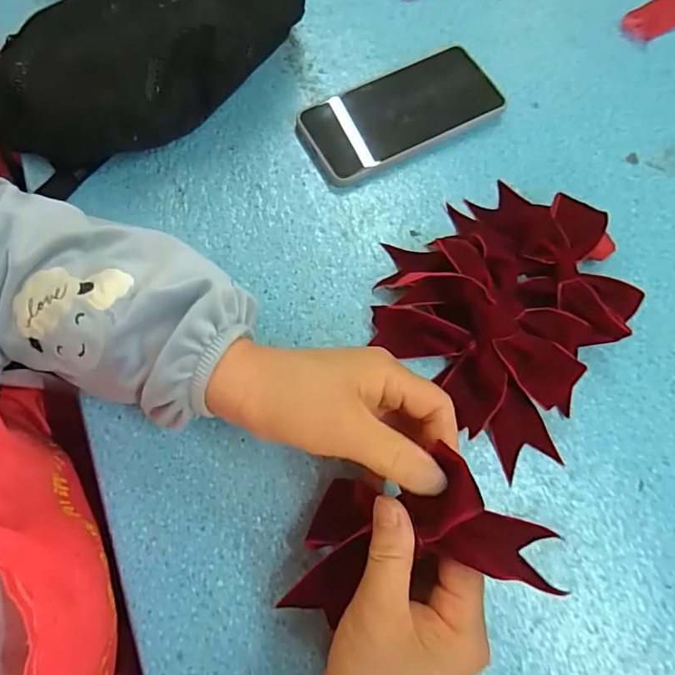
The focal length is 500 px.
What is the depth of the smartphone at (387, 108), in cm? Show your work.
Opposite edges: (311, 156), (485, 73)
True span across the line of sight ≈ 16.0 cm
Span in the image = √((485 − 311)² + (156 − 73)²) = 193 px
Depth = focal length × true span ÷ span in the image = 500 × 16.0 ÷ 193 = 41.5 cm
